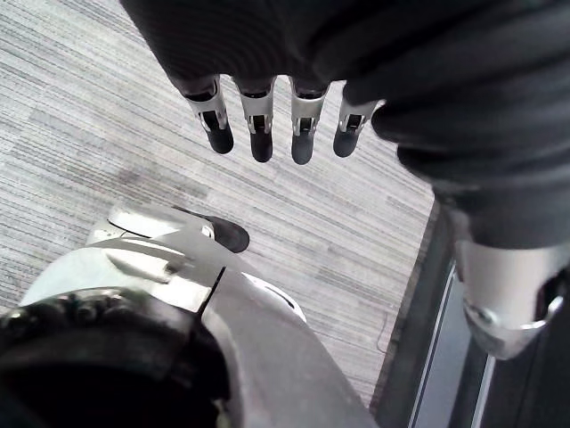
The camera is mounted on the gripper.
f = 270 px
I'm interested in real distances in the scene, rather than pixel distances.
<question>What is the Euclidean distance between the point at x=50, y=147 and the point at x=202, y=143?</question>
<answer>That's roughly 267 millimetres.</answer>
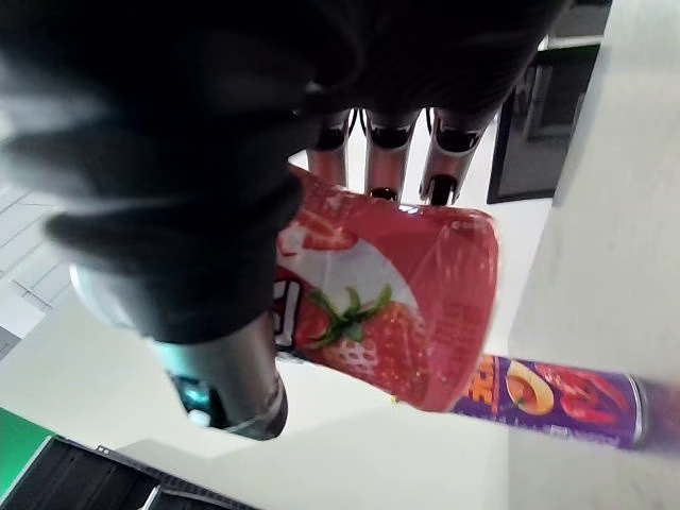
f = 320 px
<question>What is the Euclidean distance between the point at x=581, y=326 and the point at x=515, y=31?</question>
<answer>That's roughly 447 millimetres.</answer>
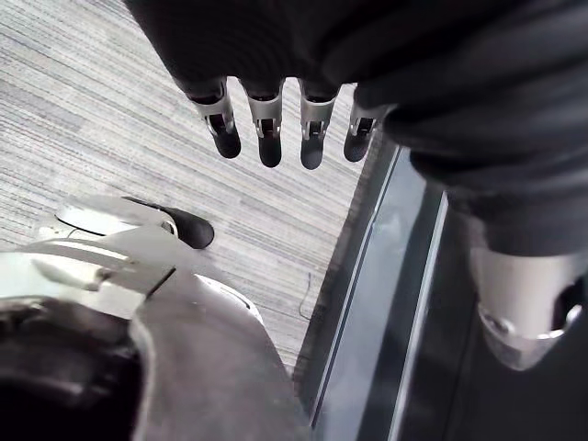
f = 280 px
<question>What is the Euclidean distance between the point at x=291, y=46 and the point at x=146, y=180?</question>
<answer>That's roughly 567 millimetres.</answer>
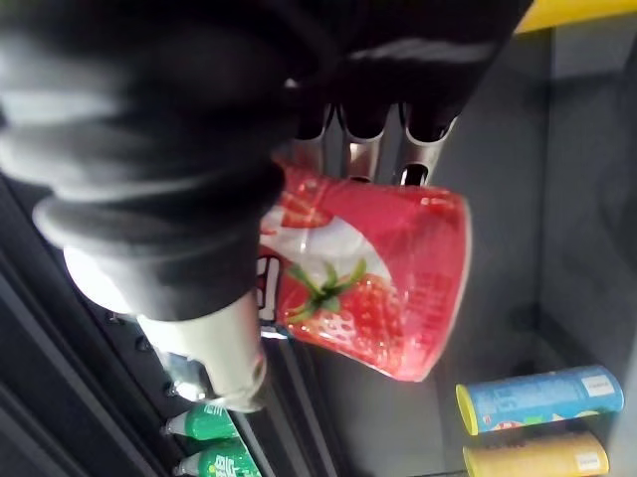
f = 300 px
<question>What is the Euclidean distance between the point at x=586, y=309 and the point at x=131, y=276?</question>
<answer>That's roughly 585 millimetres.</answer>
